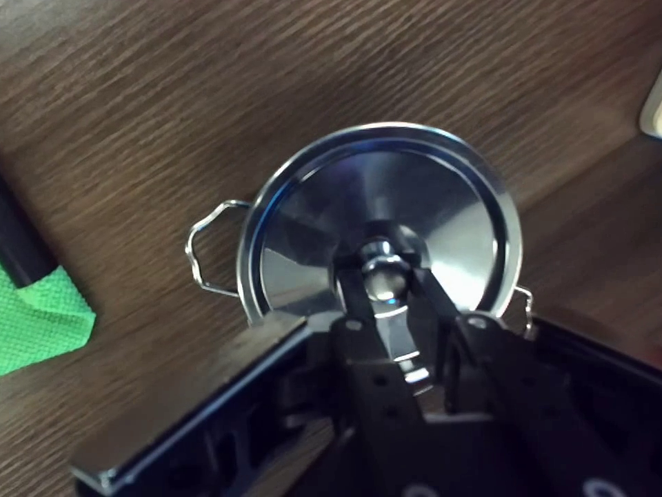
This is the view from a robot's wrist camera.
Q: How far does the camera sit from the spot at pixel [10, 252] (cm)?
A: 17.5 cm.
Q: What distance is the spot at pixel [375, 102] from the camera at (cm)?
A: 19.1 cm.
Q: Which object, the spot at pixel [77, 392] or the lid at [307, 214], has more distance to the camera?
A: The spot at pixel [77, 392].
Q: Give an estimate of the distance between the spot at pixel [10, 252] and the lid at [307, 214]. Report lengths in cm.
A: 10.7 cm.
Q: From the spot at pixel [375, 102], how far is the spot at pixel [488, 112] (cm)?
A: 4.6 cm.
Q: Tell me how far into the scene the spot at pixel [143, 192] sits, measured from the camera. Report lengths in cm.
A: 18.6 cm.
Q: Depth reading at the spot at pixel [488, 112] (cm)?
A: 20.1 cm.
